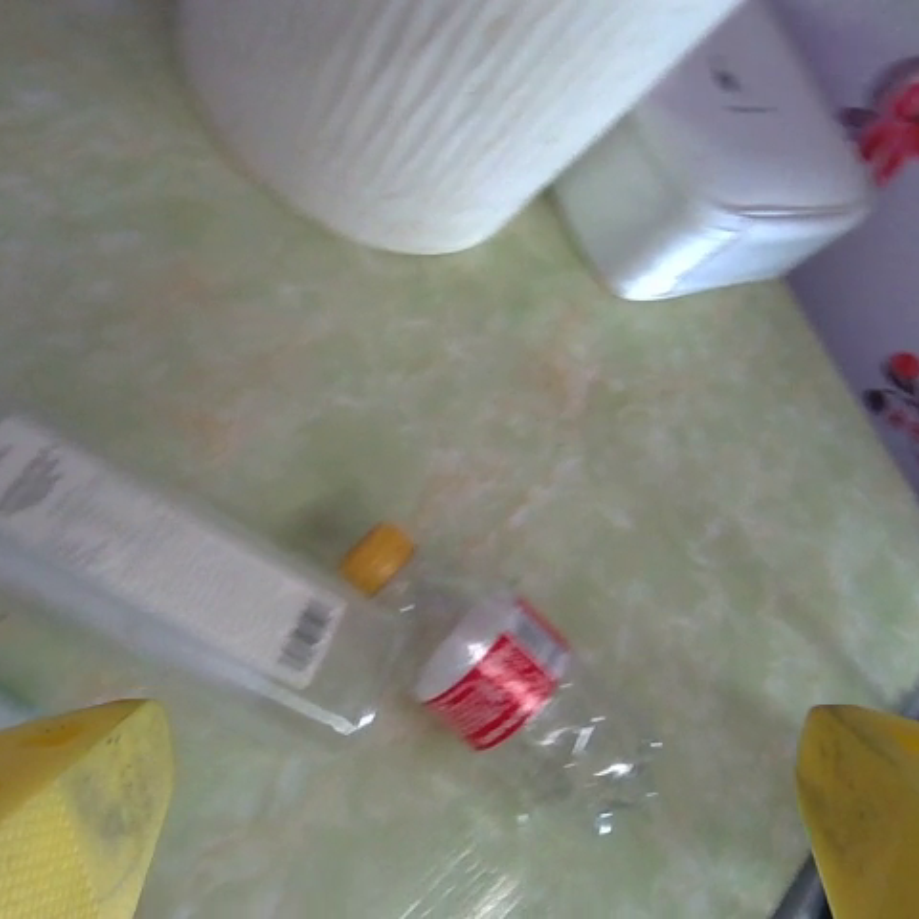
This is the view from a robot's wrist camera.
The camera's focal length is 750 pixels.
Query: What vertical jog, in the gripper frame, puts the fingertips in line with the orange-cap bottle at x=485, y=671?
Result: 0.141m down
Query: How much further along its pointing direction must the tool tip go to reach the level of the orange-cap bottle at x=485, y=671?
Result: 0.145m
